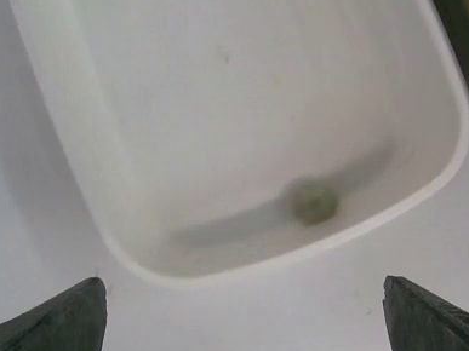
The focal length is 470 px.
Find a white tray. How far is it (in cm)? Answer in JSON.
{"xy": [216, 72], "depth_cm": 40.7}
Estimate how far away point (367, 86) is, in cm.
40.4
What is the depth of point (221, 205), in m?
0.398
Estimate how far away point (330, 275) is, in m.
0.395
